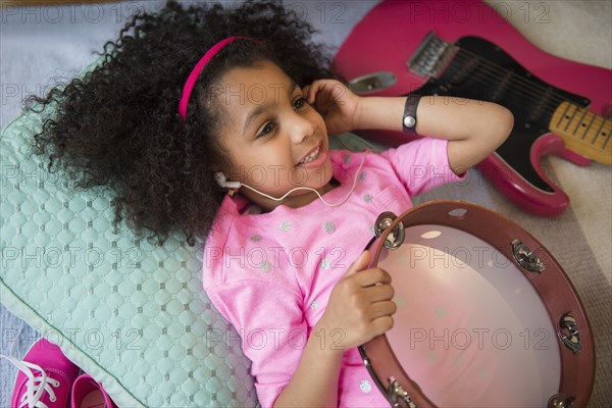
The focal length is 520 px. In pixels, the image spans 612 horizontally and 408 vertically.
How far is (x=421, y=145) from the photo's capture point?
41.1 inches

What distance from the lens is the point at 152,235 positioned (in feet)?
3.18

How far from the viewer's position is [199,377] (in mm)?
906

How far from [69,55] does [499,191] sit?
3.87ft

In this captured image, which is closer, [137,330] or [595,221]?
[137,330]

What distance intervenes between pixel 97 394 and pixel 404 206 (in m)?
0.71

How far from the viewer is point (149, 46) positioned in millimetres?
1046

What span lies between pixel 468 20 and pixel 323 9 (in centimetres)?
41

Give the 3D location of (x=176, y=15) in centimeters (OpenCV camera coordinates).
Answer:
(-28, -41, 113)

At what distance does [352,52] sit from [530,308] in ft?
2.78

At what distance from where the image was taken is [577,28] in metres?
1.55

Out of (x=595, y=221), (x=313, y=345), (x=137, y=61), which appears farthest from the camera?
(x=595, y=221)

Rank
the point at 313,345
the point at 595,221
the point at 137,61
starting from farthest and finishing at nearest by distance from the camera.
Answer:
the point at 595,221
the point at 137,61
the point at 313,345

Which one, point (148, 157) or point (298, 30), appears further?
point (298, 30)

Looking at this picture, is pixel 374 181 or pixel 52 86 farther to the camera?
pixel 52 86

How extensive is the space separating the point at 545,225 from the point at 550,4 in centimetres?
76

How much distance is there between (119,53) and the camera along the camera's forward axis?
107cm

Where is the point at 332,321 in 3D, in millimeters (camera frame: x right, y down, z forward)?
(39, 176, 780)

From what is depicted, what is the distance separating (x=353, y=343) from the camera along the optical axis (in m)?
0.74

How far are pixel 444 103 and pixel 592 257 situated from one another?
1.76 feet

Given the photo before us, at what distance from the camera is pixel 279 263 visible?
0.94 m

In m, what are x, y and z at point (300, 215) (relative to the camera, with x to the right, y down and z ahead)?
(-0.01, 0.02, 0.99)

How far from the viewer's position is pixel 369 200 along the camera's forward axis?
3.29ft
